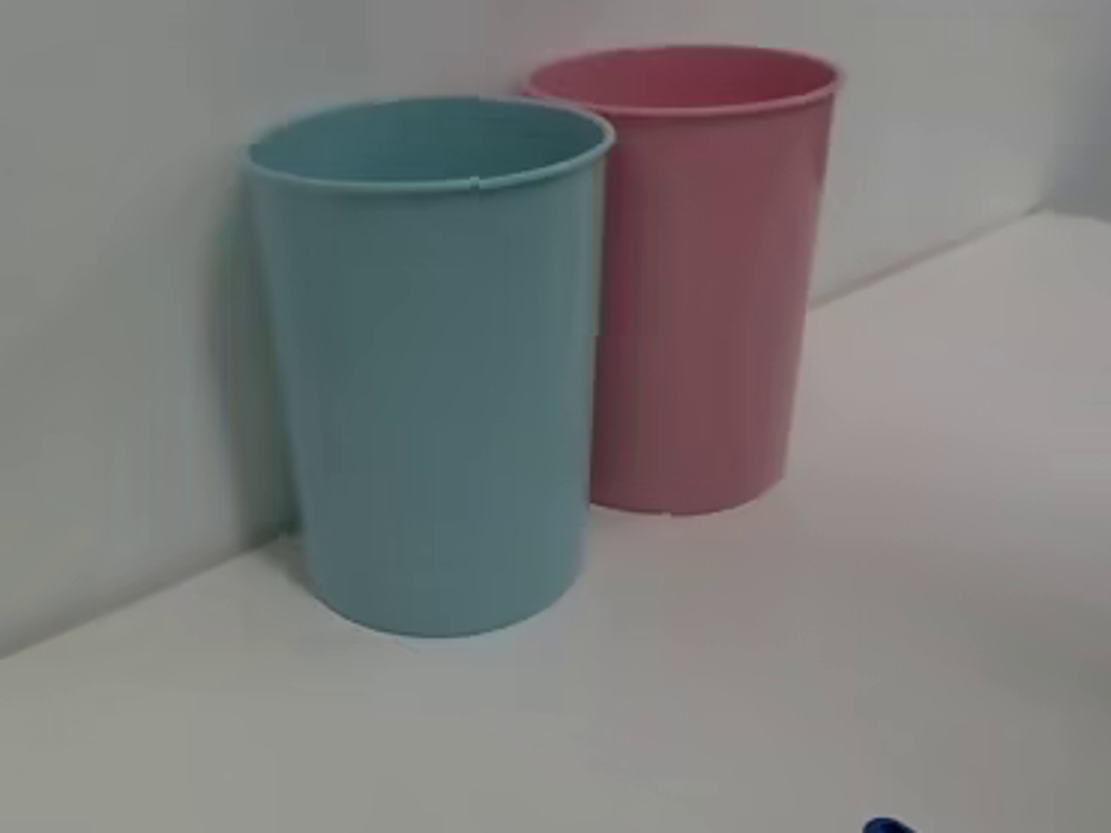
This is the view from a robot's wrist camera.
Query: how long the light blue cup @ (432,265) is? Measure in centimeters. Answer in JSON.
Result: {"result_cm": 26.7}
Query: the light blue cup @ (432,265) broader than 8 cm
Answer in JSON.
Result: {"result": true}
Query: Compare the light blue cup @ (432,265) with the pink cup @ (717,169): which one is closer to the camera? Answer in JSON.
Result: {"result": "light blue cup"}
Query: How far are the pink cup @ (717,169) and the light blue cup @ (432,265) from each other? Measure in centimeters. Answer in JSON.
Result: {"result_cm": 17.0}
